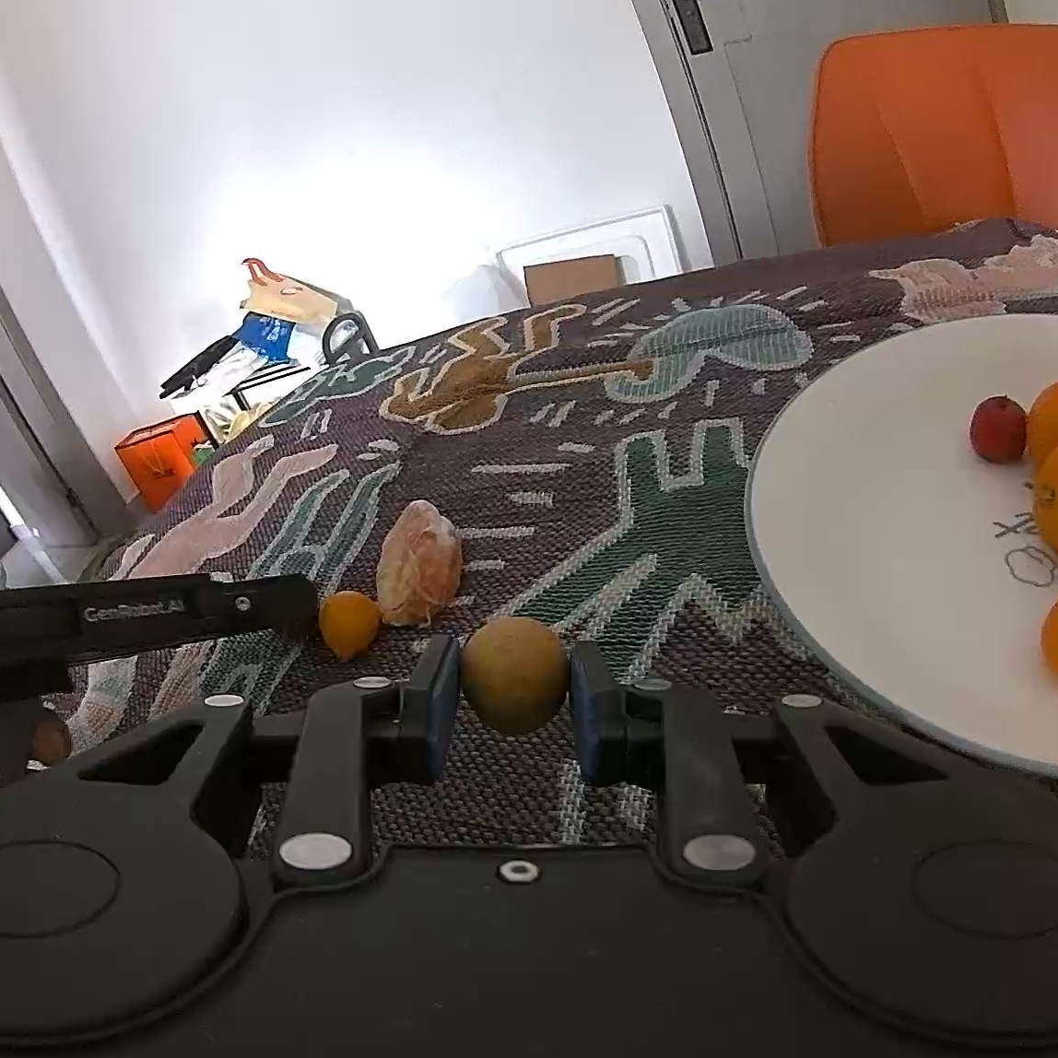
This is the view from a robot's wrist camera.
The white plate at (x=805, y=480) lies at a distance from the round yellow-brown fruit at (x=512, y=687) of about 131 mm.
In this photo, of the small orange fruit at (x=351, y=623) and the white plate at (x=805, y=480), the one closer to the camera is the white plate.
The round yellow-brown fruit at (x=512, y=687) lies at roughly 117 mm from the camera.
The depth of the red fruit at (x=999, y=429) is 201 mm.
